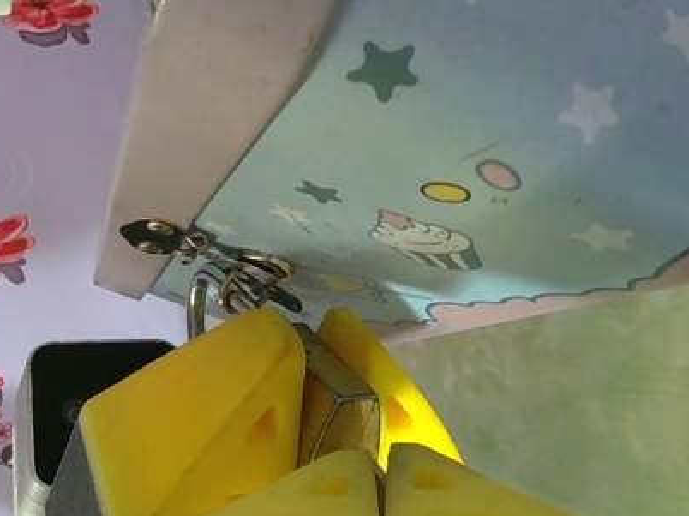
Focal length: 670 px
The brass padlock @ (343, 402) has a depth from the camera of 10 centimeters.
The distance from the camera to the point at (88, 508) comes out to 10 centimeters.
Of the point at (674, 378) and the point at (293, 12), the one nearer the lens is the point at (293, 12).
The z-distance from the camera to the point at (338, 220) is 10 centimeters.
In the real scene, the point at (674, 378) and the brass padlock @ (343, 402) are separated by 10 centimeters, point to point.
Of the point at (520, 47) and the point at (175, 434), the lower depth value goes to the point at (520, 47).
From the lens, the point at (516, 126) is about 8 centimeters away.
